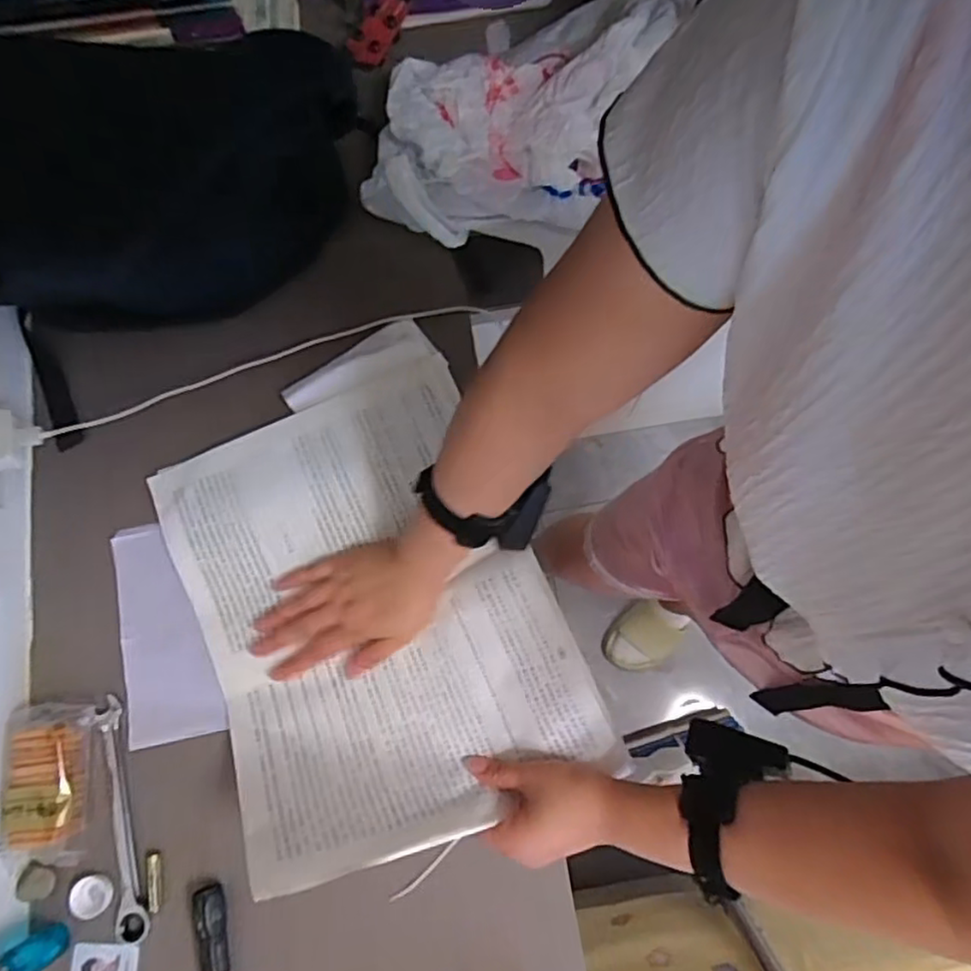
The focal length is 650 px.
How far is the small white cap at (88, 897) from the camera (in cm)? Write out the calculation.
Edge pixels: (89, 873), (89, 921)
Real size across the view ≈ 4.0 cm
Size in pixels = 921 - 873 = 48 px
Distance = focal length * real size / size in pixels = 650 * 4.0 / 48 = 54.2 cm
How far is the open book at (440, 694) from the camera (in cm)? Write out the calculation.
Edge pixels: (273, 422), (454, 841)
Real size across the view ≈ 38.5 cm
Size in pixels = sqrt((454 - 273)^2 + (841 - 422)^2) = 456 px
Distance = focal length * real size / size in pixels = 650 * 38.5 / 456 = 54.9 cm
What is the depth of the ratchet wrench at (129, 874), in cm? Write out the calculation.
Edge pixels: (112, 695), (134, 943)
Real size across the view ≈ 22.3 cm
Size in pixels = sqrt((134 - 112)^2 + (943 - 695)^2) = 249 px
Distance = focal length * real size / size in pixels = 650 * 22.3 / 249 = 58.2 cm
